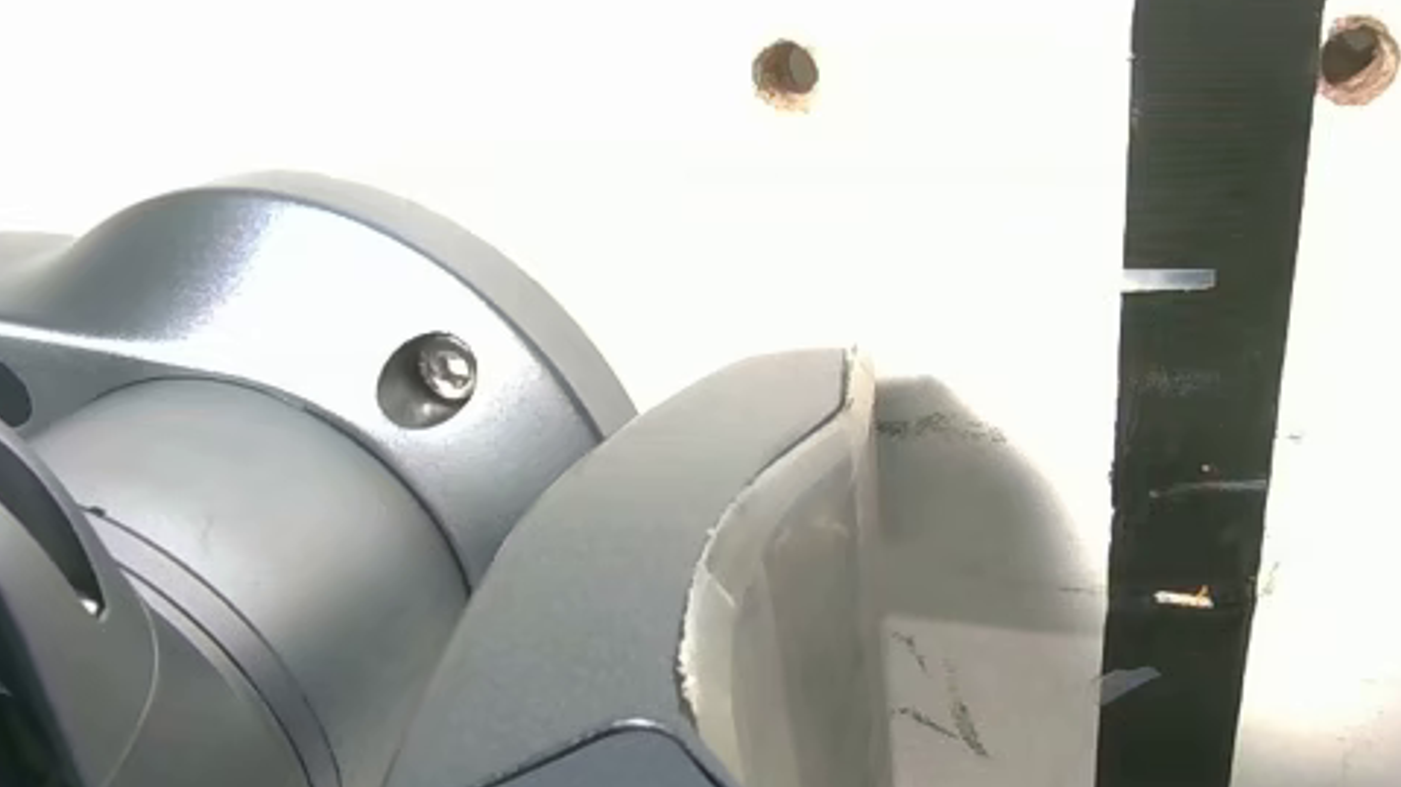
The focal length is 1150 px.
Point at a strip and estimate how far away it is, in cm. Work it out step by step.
Position in the image: (1215, 355)
Edges: (1119, 386), (1276, 404)
Size in pixels = √((1276 - 1119)² + (404 - 386)²) = 158 px
Physical size ≈ 2.0 cm
Distance = focal length × physical size / size in pixels = 1150 × 2.0 / 158 = 14.6 cm
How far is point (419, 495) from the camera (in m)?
0.156
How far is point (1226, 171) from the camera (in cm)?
13.4
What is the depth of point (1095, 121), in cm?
13.5
